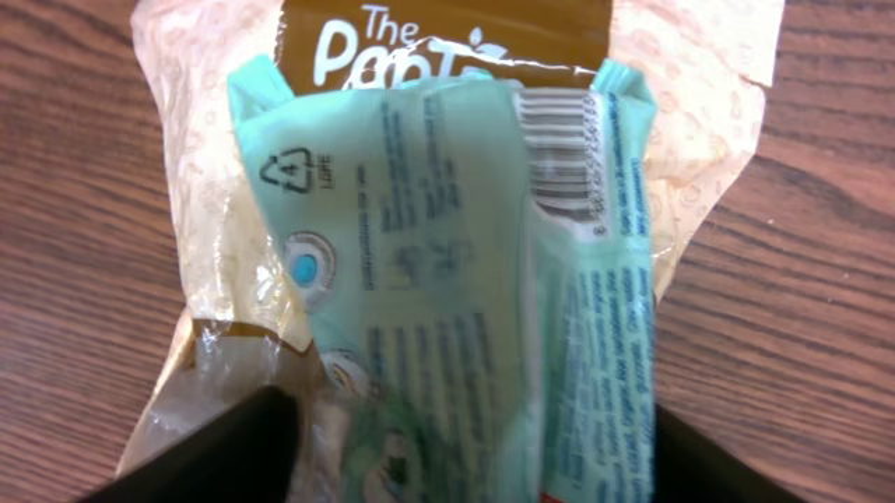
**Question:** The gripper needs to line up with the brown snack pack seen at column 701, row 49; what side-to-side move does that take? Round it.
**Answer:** 6 centimetres to the right

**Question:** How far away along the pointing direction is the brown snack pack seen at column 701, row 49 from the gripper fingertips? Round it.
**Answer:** Around 5 centimetres

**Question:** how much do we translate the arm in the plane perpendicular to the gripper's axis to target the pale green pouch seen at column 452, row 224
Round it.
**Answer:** 0 centimetres to the right; 5 centimetres up

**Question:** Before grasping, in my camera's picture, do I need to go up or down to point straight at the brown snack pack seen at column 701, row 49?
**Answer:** Up

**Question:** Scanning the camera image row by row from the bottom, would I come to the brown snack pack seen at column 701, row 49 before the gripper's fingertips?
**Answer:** No

